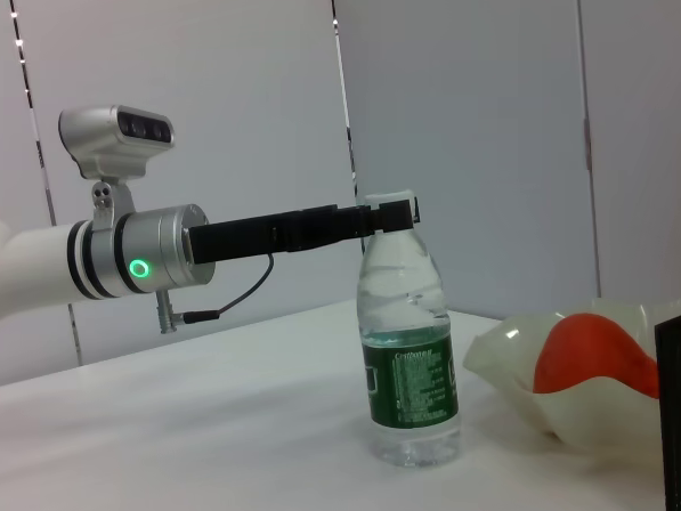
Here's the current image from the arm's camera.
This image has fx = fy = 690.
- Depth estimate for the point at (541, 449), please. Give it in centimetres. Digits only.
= 45.4
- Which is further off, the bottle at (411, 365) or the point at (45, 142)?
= point at (45, 142)
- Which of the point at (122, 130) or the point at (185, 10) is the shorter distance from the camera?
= point at (122, 130)
